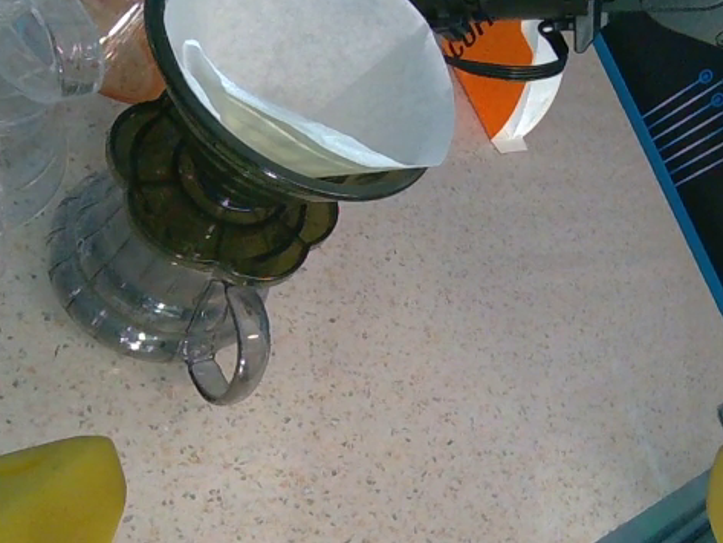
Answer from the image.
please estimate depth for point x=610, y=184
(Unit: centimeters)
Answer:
roughly 65.6cm
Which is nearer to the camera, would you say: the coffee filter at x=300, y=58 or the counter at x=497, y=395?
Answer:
the coffee filter
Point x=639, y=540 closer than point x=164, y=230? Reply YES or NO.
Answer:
NO
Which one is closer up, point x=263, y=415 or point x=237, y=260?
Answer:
point x=237, y=260
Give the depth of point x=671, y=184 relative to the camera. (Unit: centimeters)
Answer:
roughly 76.2cm
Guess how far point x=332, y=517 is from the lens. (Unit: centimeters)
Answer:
roughly 32.3cm
